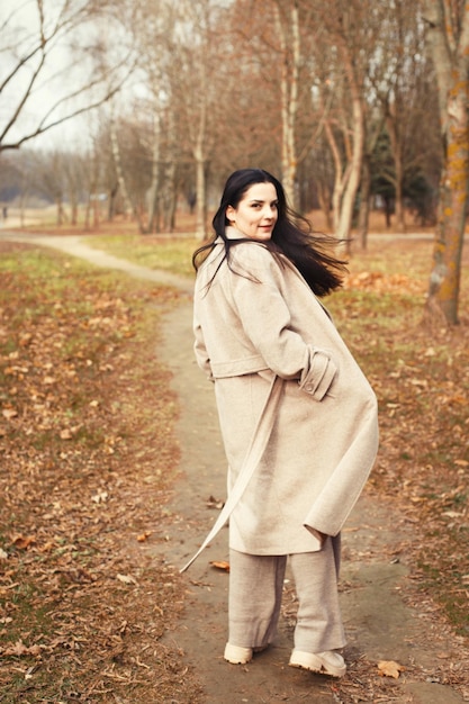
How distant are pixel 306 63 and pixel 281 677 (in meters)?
23.8

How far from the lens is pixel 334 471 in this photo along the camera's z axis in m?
3.57

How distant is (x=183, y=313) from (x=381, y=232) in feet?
97.7

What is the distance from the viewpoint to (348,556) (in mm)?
5590

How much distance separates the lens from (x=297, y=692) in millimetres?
3674

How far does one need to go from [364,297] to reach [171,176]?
27693 millimetres

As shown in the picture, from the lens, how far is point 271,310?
11.4ft

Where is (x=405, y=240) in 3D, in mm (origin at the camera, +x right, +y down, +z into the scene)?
(6646, -4350, 33438)

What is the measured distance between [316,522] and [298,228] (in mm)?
1273

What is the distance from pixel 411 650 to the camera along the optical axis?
4207 millimetres

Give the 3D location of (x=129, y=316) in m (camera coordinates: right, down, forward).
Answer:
(-1.65, -0.56, 13.57)

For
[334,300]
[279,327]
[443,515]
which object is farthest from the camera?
[334,300]

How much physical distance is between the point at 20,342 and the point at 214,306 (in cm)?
789

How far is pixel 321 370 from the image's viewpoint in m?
3.47

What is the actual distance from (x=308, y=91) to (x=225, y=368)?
2586 centimetres

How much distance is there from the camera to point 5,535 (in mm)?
5648

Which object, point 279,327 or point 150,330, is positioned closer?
point 279,327

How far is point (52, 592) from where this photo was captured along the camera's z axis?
4.84 m

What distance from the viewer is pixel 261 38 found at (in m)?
21.2

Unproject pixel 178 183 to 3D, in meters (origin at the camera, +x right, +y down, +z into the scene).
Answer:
(-3.01, -9.00, 46.06)

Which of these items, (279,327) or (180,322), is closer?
(279,327)

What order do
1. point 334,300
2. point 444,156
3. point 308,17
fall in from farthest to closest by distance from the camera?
1. point 308,17
2. point 334,300
3. point 444,156

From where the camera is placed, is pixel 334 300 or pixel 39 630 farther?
pixel 334 300
